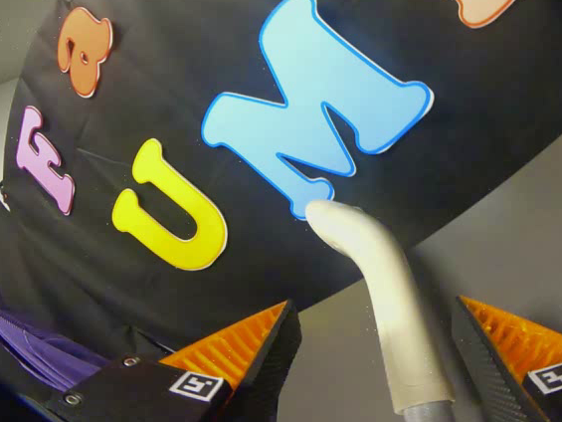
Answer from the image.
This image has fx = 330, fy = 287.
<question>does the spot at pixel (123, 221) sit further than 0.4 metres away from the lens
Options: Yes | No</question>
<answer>Yes</answer>
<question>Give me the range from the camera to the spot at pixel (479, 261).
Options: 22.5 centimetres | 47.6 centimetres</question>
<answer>22.5 centimetres</answer>
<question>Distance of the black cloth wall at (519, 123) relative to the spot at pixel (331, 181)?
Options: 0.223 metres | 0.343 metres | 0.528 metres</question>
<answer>0.343 metres</answer>
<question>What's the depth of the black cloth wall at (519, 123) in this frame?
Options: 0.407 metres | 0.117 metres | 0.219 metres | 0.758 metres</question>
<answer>0.407 metres</answer>
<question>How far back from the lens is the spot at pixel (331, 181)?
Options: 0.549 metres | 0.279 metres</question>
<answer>0.549 metres</answer>
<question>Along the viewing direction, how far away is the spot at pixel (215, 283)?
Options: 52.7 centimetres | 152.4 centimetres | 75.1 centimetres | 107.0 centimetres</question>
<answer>75.1 centimetres</answer>
